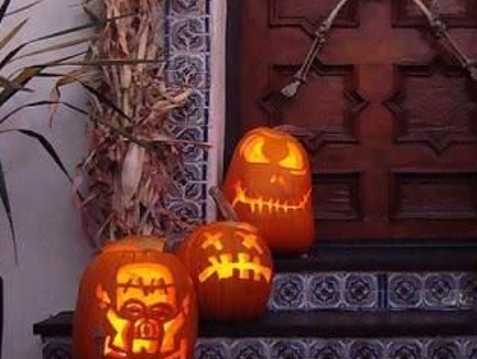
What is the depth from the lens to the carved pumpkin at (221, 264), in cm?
272.9
